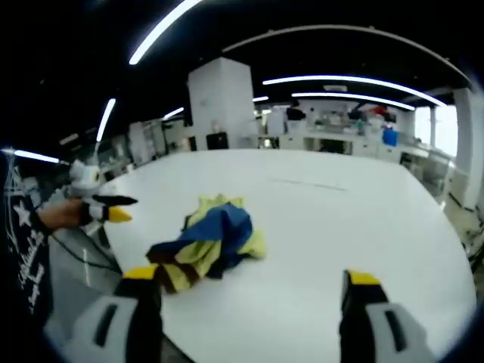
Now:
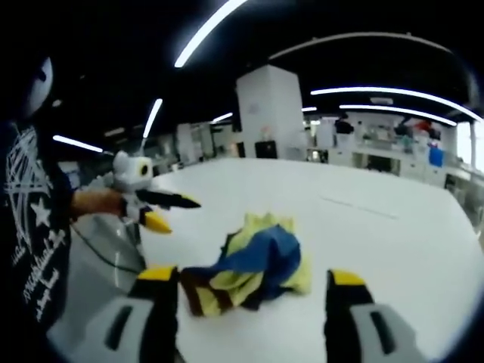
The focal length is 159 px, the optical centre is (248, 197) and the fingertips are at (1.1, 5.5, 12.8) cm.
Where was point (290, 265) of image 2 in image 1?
[243, 233]
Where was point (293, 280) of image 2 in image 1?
[248, 246]
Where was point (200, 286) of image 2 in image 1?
[167, 262]
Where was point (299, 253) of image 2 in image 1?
[250, 223]
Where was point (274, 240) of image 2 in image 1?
[225, 214]
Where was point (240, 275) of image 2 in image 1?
[200, 248]
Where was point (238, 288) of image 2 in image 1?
[201, 259]
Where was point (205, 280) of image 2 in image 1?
[170, 256]
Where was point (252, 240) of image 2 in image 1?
[206, 216]
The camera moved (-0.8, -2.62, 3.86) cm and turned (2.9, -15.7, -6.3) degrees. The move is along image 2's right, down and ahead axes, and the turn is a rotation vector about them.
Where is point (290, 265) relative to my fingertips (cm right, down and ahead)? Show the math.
In image 1: (243, 233)
Lens distortion: too large to triangulate
Estimated depth ≈ 23.3 cm
Right of the camera ≈ 6.6 cm
Down from the camera ≈ 10.9 cm
Offset = (right, down, depth) − fingertips = (6.6, 10.9, 23.3) − (1.1, 5.5, 12.8) = (5.5, 5.4, 10.5) cm
Is that point where the fingertips would close? no
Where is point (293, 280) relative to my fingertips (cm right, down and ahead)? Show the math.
In image 1: (248, 246)
Lens distortion: too large to triangulate
Estimated depth ≈ 22.5 cm
Right of the camera ≈ 7.1 cm
Down from the camera ≈ 13.6 cm
Offset = (right, down, depth) − fingertips = (7.1, 13.6, 22.5) − (1.1, 5.5, 12.8) = (6.0, 8.1, 9.7) cm
Is that point where the fingertips would close? no
